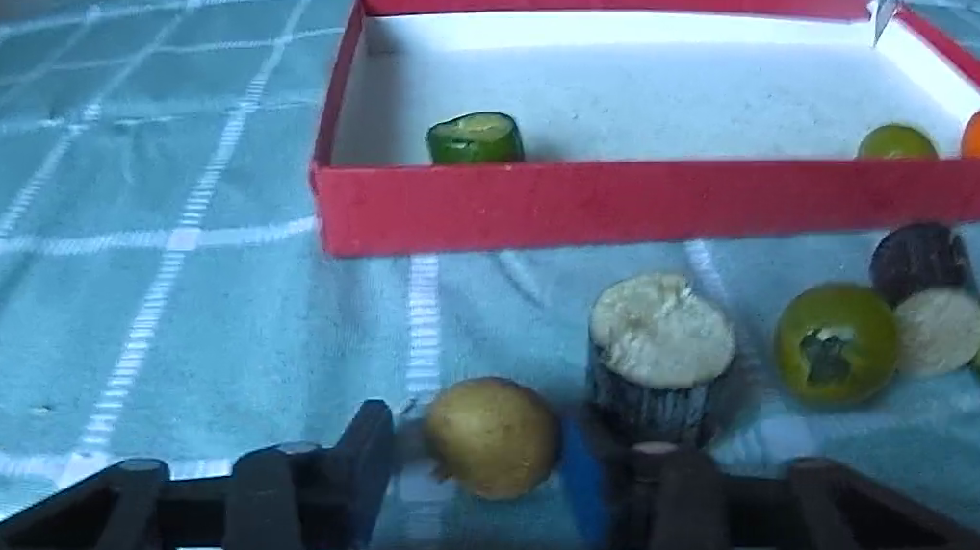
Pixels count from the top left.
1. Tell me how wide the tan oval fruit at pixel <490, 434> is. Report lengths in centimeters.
2.8 centimeters
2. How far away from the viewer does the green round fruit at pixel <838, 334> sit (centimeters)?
15.8 centimeters
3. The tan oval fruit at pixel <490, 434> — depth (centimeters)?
14.4 centimeters
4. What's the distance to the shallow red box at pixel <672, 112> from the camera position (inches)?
12.1 inches
